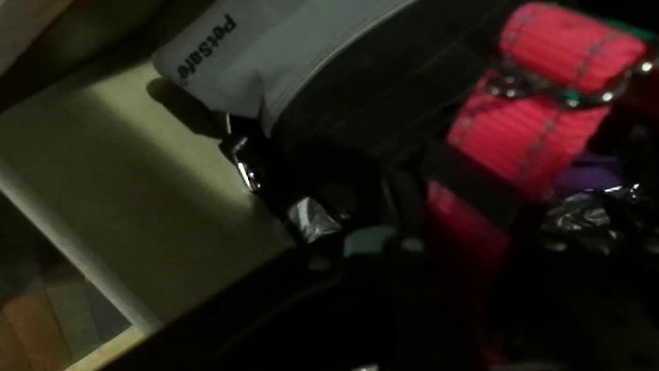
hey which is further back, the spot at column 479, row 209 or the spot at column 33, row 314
spot at column 33, row 314

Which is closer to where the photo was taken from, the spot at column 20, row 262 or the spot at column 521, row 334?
spot at column 521, row 334

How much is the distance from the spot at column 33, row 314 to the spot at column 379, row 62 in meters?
1.59

